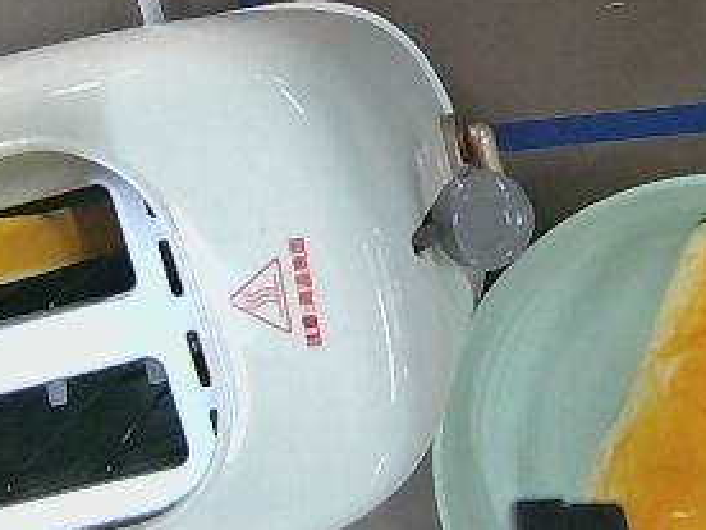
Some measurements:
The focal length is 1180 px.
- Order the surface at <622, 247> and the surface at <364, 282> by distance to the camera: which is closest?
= surface at <364, 282>
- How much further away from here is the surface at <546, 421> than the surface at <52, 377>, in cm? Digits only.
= 14.5
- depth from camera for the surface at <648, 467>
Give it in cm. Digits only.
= 38.5
